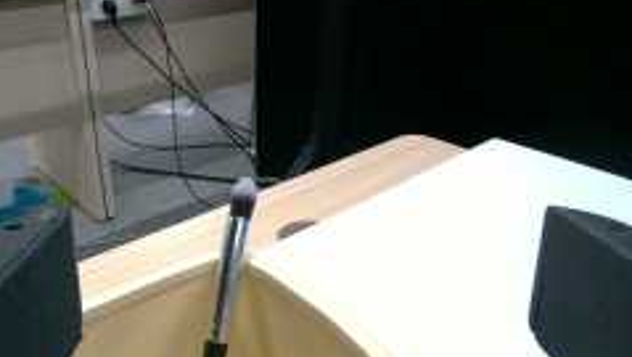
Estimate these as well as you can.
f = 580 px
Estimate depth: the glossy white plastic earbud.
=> I can't find the glossy white plastic earbud in this picture.
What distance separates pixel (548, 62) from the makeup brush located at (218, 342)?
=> about 39.7 inches
